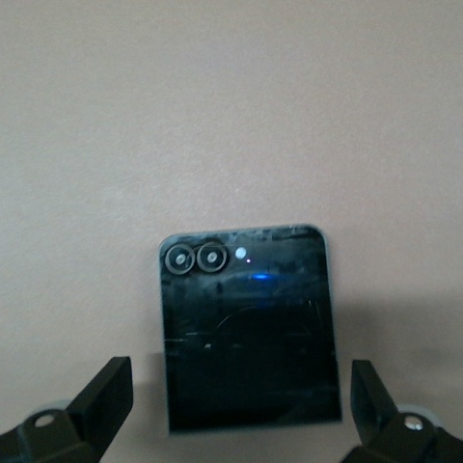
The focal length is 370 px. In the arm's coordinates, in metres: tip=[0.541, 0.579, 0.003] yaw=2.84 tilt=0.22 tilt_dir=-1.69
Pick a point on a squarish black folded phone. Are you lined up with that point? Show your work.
Squarish black folded phone: at (249, 338)
Going straight down, the gripper lands at: (245, 368)
Gap right in the image ≈ 0.002 m
Gap up in the image ≈ 0.013 m
Image right, in the arm's axes = (cos(yaw), sin(yaw)) = (cos(2.84), sin(2.84)) = (-0.955, 0.297)
Image up, in the arm's axes = (-sin(yaw), cos(yaw)) = (-0.297, -0.955)
Move = gap right · image right + gap up · image up = 0.002 · (-0.955, 0.297) + 0.013 · (-0.297, -0.955) = (-0.006, -0.012) m
Target = tip + move = (0.541, 0.579) + (-0.006, -0.012) = (0.535, 0.567) m
Distance to move = √((-0.006)² + (-0.012)²) = 0.013 m
Lined up (within 0.02 m)? 0.013 < 0.02, so yes
